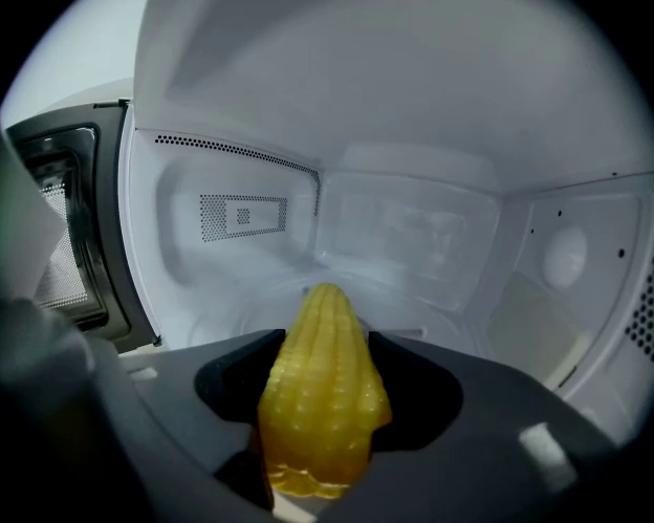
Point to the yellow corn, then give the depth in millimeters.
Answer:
(322,398), 56 millimeters

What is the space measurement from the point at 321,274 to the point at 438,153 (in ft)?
0.776

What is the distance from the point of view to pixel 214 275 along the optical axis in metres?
0.170

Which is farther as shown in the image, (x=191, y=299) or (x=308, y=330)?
(x=191, y=299)

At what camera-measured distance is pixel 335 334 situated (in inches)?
3.44

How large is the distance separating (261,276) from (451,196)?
0.286m

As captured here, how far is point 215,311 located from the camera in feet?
0.479

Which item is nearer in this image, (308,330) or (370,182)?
(308,330)

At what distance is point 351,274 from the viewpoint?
270 mm

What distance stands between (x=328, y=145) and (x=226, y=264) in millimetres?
204

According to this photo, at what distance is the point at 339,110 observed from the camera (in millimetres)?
107

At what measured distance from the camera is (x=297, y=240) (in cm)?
29.1

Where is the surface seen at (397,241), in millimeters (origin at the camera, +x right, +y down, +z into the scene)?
(108, -30, 229)

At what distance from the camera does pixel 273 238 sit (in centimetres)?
25.7

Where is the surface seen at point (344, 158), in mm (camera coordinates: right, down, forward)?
(25, -152, 208)

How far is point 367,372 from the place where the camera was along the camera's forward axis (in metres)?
0.070

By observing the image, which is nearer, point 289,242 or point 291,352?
point 291,352

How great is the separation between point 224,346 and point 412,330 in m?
0.179
